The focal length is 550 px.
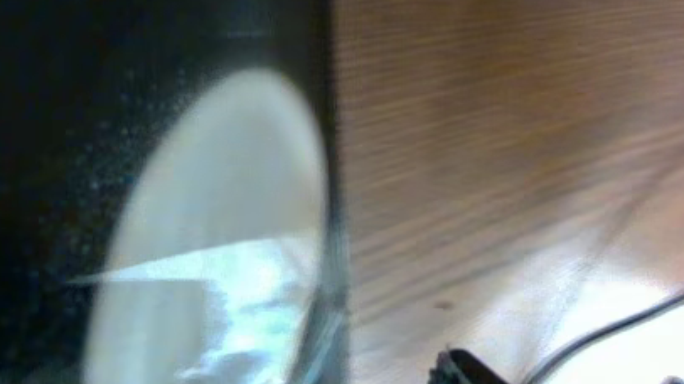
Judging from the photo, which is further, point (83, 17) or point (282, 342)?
point (282, 342)

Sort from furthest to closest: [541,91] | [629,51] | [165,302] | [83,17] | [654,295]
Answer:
[654,295]
[629,51]
[541,91]
[165,302]
[83,17]

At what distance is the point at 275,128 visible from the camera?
9.1cm

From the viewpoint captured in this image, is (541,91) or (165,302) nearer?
(165,302)

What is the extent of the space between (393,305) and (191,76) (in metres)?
0.092

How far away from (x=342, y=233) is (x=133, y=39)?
0.064 metres

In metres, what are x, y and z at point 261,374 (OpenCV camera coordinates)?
(-0.017, 0.038, 0.114)

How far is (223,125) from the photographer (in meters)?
0.084

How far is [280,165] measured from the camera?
95 millimetres

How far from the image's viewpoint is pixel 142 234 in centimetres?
8.2

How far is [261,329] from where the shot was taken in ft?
0.353

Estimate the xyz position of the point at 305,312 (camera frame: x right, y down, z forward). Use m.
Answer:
(-0.008, 0.026, 0.119)

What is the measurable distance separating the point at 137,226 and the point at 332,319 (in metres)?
0.061

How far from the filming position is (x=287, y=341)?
0.381 feet

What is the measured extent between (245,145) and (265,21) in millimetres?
20

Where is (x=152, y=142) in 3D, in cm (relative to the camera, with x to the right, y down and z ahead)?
(-2.8, -0.7, 7.8)

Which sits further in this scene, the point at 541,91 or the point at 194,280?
the point at 541,91

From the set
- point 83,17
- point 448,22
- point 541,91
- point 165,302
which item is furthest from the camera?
point 541,91

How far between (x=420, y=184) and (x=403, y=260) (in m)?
0.022

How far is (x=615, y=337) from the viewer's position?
33.8 cm

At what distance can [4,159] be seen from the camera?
2.61 inches

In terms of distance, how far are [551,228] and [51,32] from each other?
6.82 inches

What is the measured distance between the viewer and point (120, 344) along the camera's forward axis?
8.8 centimetres
